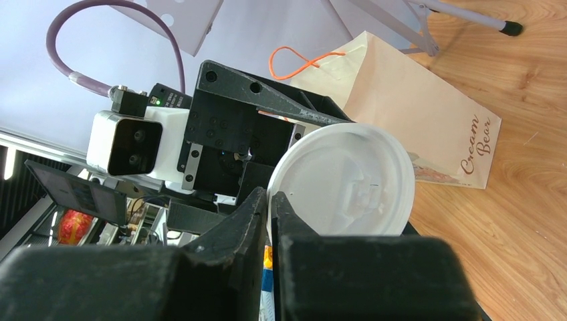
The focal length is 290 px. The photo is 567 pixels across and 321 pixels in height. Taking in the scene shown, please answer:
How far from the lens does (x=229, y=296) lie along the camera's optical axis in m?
0.066

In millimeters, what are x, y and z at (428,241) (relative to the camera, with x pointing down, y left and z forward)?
(10, -18, 35)

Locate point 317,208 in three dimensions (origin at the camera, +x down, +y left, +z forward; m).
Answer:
(0.028, -0.021, 0.166)

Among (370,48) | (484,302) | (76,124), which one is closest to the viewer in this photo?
(370,48)

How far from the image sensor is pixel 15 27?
577 millimetres

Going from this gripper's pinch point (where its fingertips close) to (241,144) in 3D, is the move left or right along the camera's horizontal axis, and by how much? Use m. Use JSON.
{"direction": "left", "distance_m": 0.025}

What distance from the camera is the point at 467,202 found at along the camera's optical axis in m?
0.436

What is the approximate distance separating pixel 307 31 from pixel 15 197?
2838 millimetres

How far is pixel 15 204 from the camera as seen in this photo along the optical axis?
2354 mm

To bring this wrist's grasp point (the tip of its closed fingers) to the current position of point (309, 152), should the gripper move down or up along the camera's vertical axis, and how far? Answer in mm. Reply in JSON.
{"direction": "up", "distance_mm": 22}

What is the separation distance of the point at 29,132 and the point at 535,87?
3.240ft

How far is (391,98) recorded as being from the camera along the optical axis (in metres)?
0.346

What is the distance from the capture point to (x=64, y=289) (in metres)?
0.031

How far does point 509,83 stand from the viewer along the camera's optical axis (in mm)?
439

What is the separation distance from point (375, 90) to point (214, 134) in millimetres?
209

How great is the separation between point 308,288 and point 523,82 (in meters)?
0.543

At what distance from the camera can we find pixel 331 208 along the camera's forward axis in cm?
16.8

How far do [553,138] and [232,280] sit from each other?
1.538ft

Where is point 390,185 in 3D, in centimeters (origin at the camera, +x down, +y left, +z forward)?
(1.6, -6.4, 16.7)

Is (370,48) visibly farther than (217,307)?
Yes

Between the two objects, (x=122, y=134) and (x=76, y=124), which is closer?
(x=122, y=134)

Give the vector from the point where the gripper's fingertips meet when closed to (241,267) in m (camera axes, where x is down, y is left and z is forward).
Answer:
(0.013, 0.005, -0.067)

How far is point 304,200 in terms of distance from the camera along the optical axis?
0.162 metres

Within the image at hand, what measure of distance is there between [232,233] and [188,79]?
0.689 m

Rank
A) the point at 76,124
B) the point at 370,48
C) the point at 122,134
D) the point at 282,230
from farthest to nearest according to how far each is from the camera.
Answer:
the point at 76,124 → the point at 370,48 → the point at 122,134 → the point at 282,230

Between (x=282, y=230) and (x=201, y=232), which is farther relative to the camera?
(x=201, y=232)

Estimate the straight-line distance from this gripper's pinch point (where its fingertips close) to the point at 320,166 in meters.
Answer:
0.033
